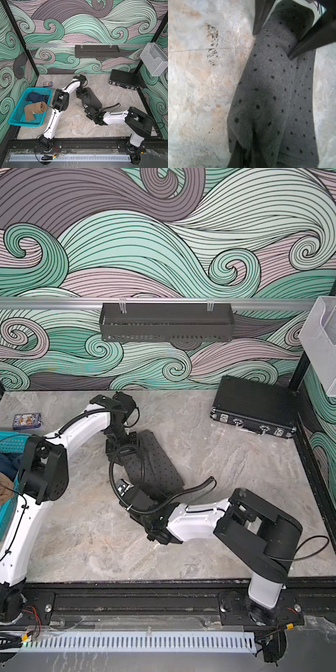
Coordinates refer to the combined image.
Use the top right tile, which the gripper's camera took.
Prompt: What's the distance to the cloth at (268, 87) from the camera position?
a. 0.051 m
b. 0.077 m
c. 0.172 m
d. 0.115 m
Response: d. 0.115 m

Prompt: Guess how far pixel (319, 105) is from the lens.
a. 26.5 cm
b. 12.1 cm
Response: a. 26.5 cm

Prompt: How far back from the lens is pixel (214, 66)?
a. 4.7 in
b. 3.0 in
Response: a. 4.7 in

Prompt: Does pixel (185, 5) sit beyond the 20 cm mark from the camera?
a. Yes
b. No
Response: b. No

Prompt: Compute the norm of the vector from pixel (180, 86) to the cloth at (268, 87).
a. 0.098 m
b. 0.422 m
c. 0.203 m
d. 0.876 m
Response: a. 0.098 m

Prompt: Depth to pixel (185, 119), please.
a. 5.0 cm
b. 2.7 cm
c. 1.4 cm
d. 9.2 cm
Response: d. 9.2 cm

